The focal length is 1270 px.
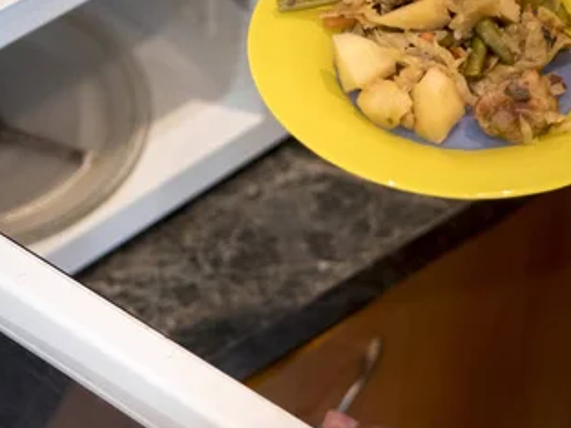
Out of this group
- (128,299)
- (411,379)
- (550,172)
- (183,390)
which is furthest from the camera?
(411,379)

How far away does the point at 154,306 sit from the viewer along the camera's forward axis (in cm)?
83

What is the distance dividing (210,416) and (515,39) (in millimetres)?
290

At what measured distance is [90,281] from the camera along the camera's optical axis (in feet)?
2.76

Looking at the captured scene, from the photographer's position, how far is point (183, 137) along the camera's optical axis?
87 cm

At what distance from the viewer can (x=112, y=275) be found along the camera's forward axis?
85 centimetres

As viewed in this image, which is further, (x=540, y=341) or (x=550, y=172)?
(x=540, y=341)

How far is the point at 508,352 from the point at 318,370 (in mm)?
228

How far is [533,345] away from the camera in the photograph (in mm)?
1077

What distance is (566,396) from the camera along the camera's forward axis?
46.5 inches

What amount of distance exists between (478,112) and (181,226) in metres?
0.27

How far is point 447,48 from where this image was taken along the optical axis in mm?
703

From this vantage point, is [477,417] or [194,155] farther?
[477,417]

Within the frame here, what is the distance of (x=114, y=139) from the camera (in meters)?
0.87

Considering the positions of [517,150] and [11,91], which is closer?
[517,150]

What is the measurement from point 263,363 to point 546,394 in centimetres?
40

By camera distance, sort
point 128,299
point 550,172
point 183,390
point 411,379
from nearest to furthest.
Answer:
point 183,390 < point 550,172 < point 128,299 < point 411,379

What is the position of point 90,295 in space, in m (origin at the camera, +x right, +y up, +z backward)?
(-0.09, -0.04, -0.56)

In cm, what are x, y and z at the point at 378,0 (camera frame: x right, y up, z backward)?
(5, 12, -69)

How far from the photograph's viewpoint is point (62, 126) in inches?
35.2

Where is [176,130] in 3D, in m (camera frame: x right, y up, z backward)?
(-0.08, 0.06, -0.87)

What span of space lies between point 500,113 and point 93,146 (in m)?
0.32

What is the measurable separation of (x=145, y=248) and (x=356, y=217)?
0.15m
